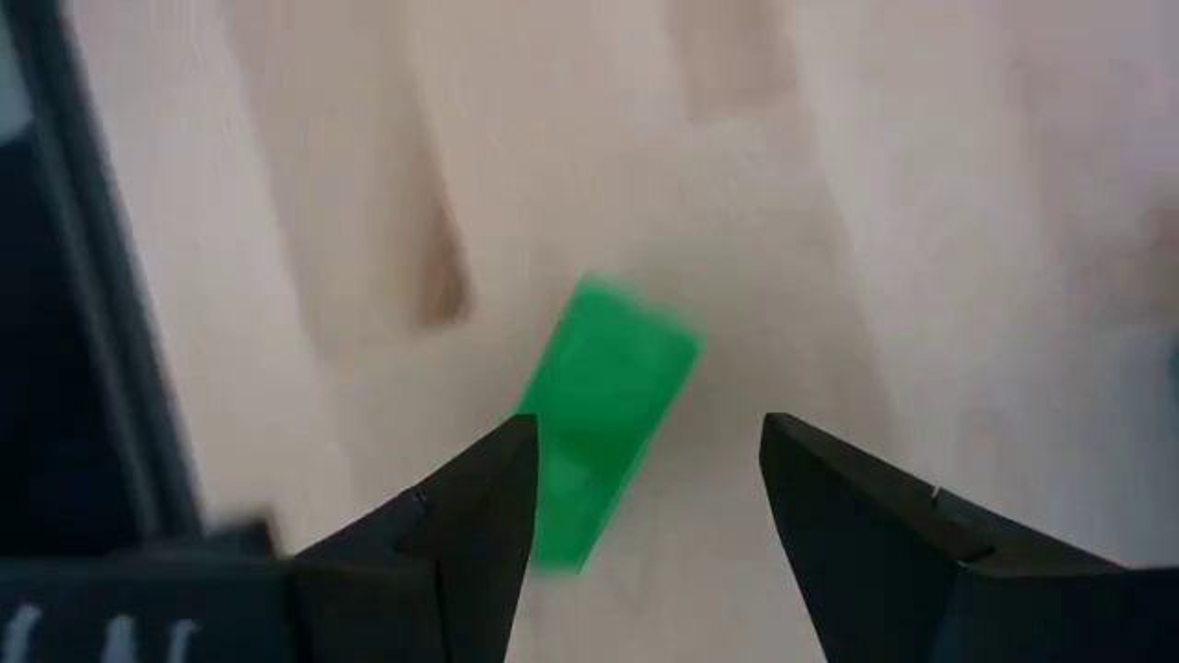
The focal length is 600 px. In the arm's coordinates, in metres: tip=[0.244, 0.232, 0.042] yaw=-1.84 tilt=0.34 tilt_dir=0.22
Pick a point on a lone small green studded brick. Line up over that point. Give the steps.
Lone small green studded brick: at (605, 442)
Where the gripper would land: (656, 414)
Gap right in the picture ≈ -0.011 m
Gap up in the picture ≈ -0.006 m
Picture right, in the arm's axes = (cos(yaw), sin(yaw)) = (cos(-1.84), sin(-1.84)) = (-0.266, -0.964)
Picture up, in the arm's axes = (-sin(yaw), cos(yaw)) = (0.964, -0.266)
Move = gap right × picture right + gap up × picture up = -0.011 × (-0.266, -0.964) + (-0.006) × (0.964, -0.266) = (-0.003, 0.012) m
Goal = tip + move = (0.244, 0.232) + (-0.003, 0.012) = (0.241, 0.244) m
Distance to move = √((-0.003)² + 0.012²) = 0.012 m
Lined up before the move (within 0.02 m)? 0.012 < 0.02, so yes
